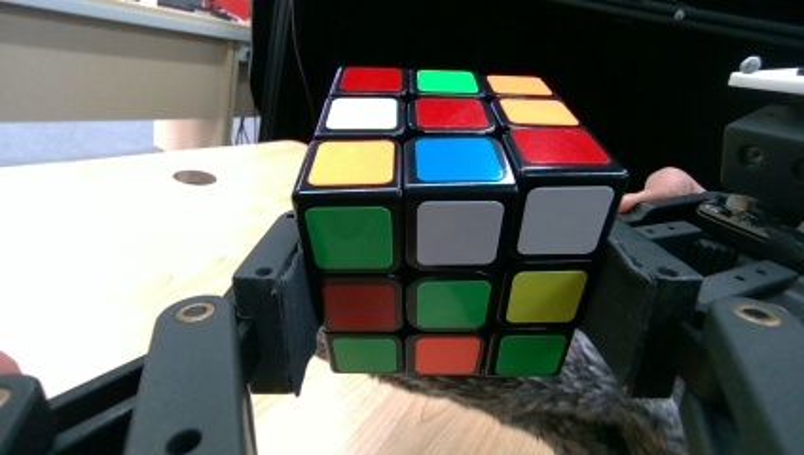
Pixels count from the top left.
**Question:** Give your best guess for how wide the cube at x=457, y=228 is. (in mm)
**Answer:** approximately 59 mm

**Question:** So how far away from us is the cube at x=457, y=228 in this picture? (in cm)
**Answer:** approximately 7.6 cm

